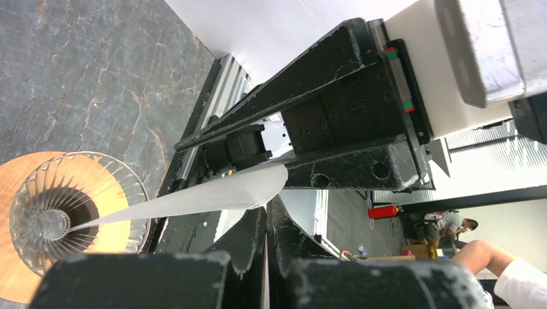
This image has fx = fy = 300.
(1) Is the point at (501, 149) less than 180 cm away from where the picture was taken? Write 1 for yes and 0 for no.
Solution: 0
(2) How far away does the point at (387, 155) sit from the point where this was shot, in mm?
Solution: 130 mm from the camera.
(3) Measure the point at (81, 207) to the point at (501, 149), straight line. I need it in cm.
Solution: Around 450.4 cm, point to point.
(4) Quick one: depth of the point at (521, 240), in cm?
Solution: The camera is 396.3 cm from the point at (521, 240).
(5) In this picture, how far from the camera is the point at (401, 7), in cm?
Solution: 62.4 cm or so.
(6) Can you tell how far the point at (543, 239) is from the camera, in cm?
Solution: It's about 384.1 cm away.
